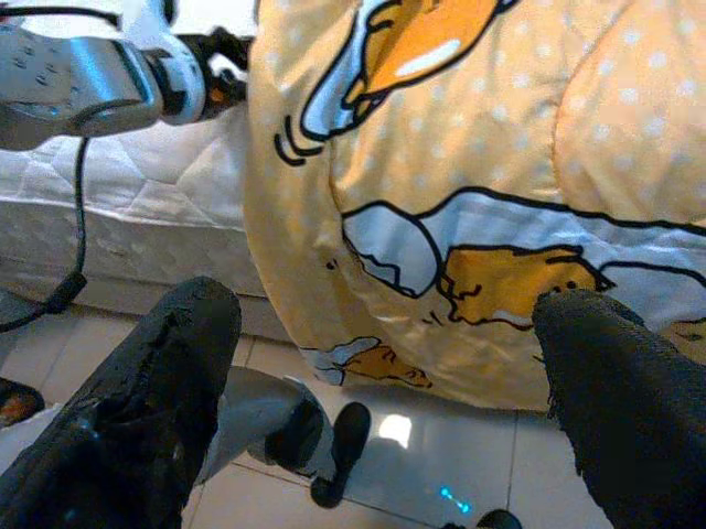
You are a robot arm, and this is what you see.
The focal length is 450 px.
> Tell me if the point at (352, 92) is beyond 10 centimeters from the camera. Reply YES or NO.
YES.
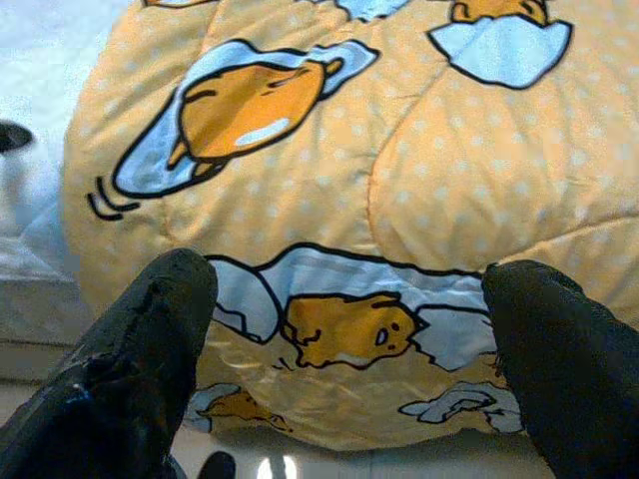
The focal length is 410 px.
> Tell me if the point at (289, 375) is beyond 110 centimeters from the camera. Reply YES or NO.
NO.
